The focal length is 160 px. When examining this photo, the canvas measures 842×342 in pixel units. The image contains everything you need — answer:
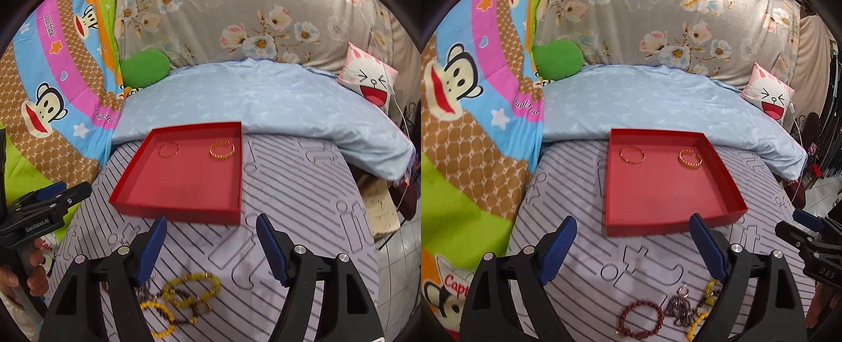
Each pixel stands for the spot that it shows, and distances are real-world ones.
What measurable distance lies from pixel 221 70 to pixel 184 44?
34.8 cm

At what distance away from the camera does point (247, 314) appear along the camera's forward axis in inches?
6.13

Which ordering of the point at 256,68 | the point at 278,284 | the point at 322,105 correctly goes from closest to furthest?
the point at 278,284 < the point at 322,105 < the point at 256,68

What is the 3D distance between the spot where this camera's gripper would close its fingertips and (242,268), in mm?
127

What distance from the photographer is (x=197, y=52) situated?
2.772ft

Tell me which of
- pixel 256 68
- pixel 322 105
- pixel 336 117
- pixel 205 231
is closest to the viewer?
pixel 205 231

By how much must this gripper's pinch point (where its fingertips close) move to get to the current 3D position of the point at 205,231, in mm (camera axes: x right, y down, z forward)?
(-11, 50, 124)

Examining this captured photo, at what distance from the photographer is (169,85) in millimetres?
737

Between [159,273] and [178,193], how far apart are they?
6.08 inches

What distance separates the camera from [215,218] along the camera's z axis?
0.790ft

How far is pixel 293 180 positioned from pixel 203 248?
0.207 meters

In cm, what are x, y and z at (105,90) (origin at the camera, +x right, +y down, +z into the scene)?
(-50.3, -41.3, 56.9)

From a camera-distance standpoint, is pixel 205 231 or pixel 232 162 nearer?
pixel 205 231

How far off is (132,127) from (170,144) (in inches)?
6.51

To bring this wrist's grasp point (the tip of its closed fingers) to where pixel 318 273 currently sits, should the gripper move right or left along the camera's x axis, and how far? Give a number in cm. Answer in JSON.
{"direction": "right", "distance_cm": 5.3}

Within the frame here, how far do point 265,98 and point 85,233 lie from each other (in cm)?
64.1

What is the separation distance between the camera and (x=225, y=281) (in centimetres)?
19.5

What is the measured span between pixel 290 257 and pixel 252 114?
0.405m

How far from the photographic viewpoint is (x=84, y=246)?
0.819 ft

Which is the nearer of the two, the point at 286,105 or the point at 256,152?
the point at 256,152

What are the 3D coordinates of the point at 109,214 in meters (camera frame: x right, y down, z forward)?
(-0.227, 0.082, 0.303)

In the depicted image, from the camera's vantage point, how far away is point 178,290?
7.53 inches

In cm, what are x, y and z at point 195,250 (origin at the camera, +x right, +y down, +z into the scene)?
(-2.4, 11.3, 23.3)

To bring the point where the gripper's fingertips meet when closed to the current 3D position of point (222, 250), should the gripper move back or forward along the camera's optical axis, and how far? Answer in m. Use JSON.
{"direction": "forward", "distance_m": 0.098}

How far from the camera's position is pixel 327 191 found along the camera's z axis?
25.5cm

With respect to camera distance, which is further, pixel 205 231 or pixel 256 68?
pixel 256 68

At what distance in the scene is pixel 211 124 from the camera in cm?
38.5
